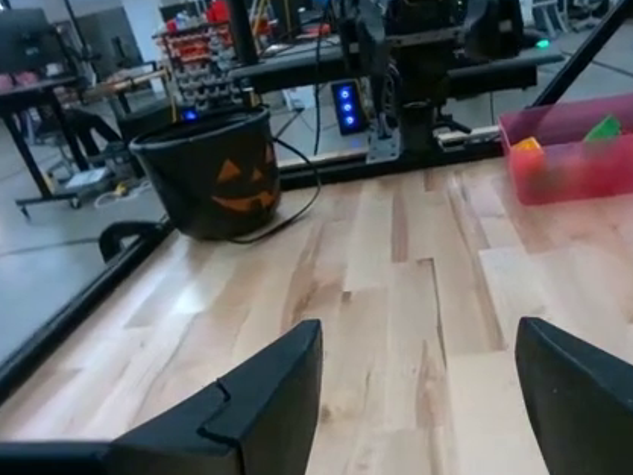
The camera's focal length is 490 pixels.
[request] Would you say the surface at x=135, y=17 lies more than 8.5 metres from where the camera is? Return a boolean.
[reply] False
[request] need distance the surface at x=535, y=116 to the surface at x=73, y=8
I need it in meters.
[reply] Around 5.050 metres.
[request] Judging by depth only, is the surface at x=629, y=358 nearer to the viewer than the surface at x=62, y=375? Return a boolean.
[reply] True
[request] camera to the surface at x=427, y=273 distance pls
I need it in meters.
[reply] Around 0.450 metres.
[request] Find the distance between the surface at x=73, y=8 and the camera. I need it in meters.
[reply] Around 4.671 metres.
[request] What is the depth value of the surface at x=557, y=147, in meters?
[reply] Around 0.493 metres.
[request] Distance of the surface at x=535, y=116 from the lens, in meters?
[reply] Around 0.647 metres.
